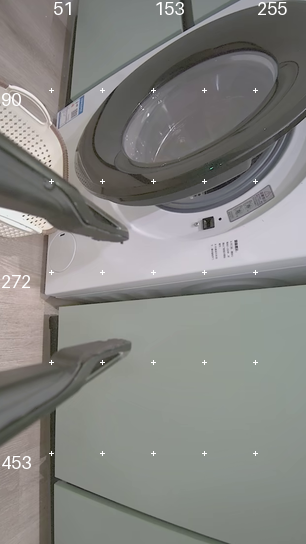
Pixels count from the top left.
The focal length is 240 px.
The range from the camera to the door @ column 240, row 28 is 47 cm.
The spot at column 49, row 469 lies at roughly 61 cm from the camera.
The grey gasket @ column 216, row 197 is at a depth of 47 cm.
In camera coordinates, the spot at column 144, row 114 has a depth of 58 cm.
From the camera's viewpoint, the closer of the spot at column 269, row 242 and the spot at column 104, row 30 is the spot at column 269, row 242.
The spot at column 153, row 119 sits 58 cm from the camera.
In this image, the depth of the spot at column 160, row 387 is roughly 44 cm.
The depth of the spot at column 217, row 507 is 36 cm.
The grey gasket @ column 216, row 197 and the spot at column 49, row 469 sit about 80 cm from each other.
